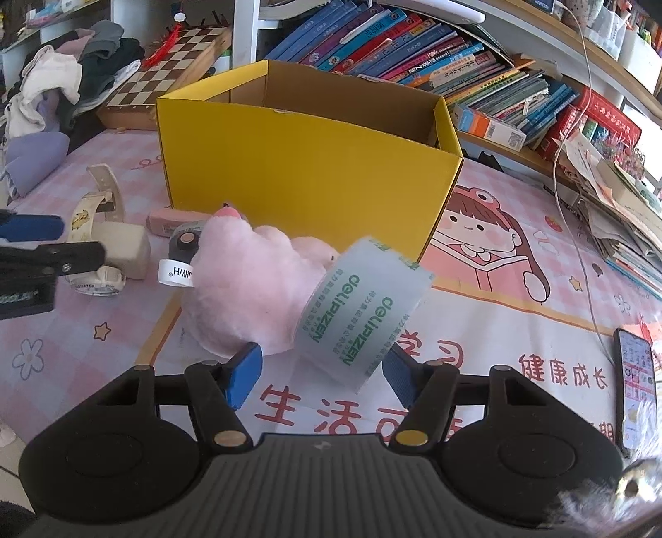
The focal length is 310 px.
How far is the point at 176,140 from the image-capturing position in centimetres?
21.8

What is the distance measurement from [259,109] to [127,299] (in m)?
0.171

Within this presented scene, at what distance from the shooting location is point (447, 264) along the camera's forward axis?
0.278m

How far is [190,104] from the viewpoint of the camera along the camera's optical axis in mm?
191

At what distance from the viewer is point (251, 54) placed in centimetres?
43.6

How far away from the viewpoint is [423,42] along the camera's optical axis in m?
0.421

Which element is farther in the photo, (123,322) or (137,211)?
(137,211)

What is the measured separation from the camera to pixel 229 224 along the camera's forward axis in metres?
0.155

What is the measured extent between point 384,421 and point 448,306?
0.385ft

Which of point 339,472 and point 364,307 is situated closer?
point 339,472

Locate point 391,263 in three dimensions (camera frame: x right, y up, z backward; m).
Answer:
(0.035, 0.006, -0.151)

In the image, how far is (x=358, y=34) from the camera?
0.440 m

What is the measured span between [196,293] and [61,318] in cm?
15.8

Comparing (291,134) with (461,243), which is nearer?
(291,134)

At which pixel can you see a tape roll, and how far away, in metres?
(364, 311), 0.139 metres

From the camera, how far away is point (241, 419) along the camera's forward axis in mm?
164

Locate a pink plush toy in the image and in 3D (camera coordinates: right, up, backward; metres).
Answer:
(253,286), at (-0.032, -0.005, -0.144)

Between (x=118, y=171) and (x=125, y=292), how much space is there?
0.714 feet

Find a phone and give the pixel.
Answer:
[635,389]

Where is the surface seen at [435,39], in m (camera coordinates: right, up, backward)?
(0.207, 0.430, -0.410)
